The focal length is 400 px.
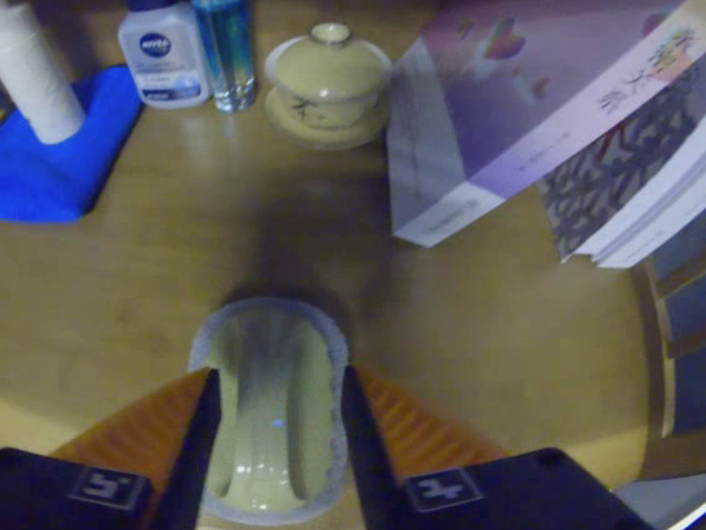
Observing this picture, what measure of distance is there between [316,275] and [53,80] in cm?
23.6

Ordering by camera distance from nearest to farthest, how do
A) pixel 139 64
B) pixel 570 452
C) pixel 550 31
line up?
pixel 550 31, pixel 570 452, pixel 139 64

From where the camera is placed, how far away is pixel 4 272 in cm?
18.9

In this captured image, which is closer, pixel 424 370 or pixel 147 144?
pixel 424 370

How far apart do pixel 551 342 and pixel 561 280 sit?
4.6cm

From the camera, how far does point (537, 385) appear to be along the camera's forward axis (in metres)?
0.200

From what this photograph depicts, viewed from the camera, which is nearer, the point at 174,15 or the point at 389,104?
the point at 174,15

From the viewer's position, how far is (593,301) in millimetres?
225

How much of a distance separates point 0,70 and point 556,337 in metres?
0.403

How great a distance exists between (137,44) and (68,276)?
18.0 centimetres

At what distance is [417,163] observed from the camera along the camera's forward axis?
0.213 meters

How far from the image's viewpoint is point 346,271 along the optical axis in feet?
0.729

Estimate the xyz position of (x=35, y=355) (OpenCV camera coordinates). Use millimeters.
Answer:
(-176, 68, 172)

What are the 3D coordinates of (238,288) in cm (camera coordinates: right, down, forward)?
(-6.1, 1.6, 21.1)

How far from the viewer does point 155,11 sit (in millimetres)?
177

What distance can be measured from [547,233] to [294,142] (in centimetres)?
18.7

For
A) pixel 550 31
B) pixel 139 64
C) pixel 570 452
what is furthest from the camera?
pixel 139 64

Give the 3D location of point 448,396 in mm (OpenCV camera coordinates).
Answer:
(51, 78, 194)

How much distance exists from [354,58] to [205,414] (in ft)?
0.745

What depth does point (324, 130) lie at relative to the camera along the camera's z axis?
0.245 metres

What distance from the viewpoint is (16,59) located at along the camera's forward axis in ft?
0.505

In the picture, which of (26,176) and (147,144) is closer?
(26,176)

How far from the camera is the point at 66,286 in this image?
0.195m
